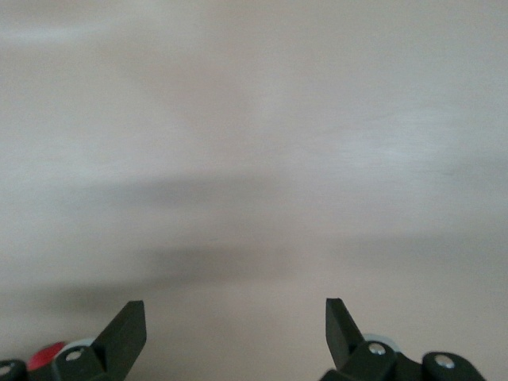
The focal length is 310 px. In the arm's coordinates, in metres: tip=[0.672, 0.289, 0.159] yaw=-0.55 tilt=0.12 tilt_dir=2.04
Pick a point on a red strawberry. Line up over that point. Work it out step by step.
Red strawberry: at (46, 353)
Going straight down, the gripper lands at: (259, 240)
Error right in the picture: about -0.238 m
Error up in the picture: about -0.126 m
Picture right, in the arm's axes = (cos(yaw), sin(yaw)) = (cos(-0.55), sin(-0.55)) = (0.853, -0.523)
Picture up, in the arm's axes = (-sin(yaw), cos(yaw)) = (0.523, 0.853)
Move = error right * picture right + error up * picture up = -0.238 * (0.853, -0.523) + (-0.126) * (0.523, 0.853) = (-0.269, 0.017) m
Goal = tip + move = (0.672, 0.289) + (-0.269, 0.017) = (0.403, 0.306) m
Distance to move = sqrt((-0.269)^2 + 0.017^2) = 0.270 m
Lined up before the move (within 0.02 m)? 0.270 >= 0.02, so no
